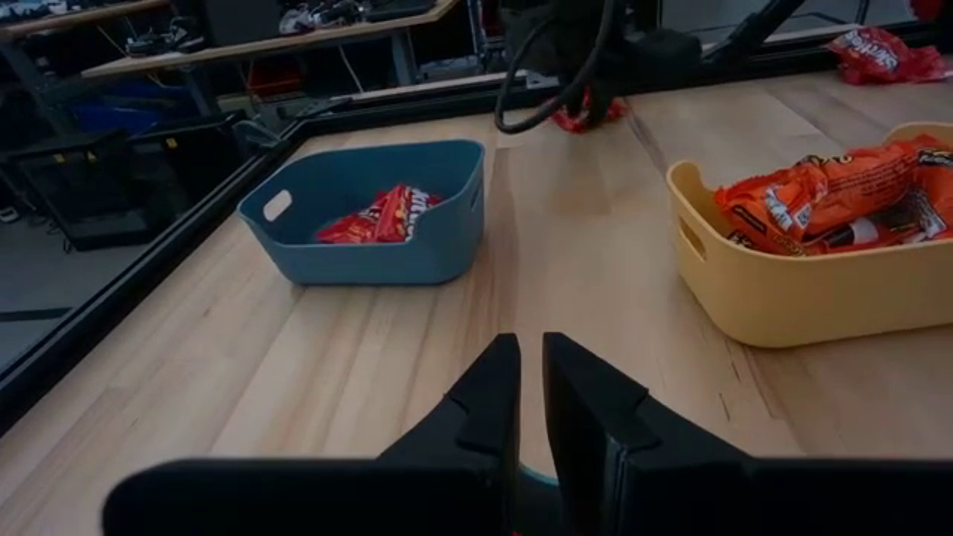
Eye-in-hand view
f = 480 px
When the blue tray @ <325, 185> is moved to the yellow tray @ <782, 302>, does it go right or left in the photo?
right
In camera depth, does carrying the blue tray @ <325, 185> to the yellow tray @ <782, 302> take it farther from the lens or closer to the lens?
closer
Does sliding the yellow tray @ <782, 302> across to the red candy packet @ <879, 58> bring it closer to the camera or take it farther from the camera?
farther
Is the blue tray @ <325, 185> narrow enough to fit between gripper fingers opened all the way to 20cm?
yes
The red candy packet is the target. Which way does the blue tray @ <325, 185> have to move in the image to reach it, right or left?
right
